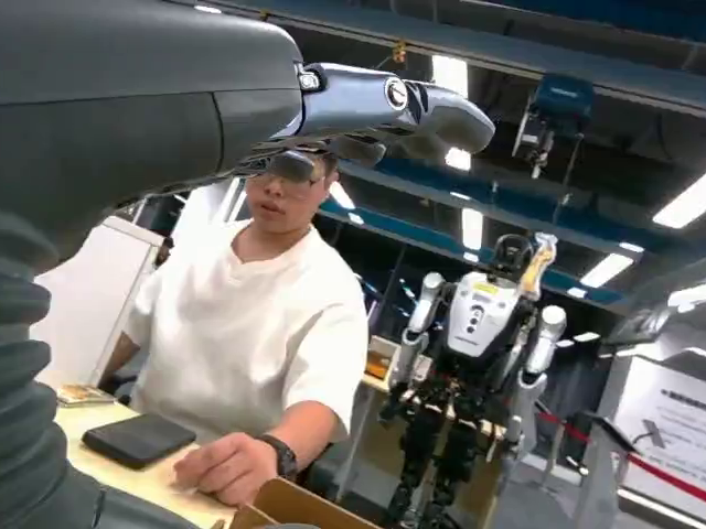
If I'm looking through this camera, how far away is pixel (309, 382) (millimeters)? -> 797 millimeters
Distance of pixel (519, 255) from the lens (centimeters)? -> 213.6 centimeters
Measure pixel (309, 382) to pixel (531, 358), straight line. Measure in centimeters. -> 133.3 centimeters
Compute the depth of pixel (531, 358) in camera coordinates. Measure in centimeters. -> 187.0 centimeters
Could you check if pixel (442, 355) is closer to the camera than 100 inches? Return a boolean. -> True
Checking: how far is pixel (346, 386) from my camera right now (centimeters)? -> 82.4 centimeters
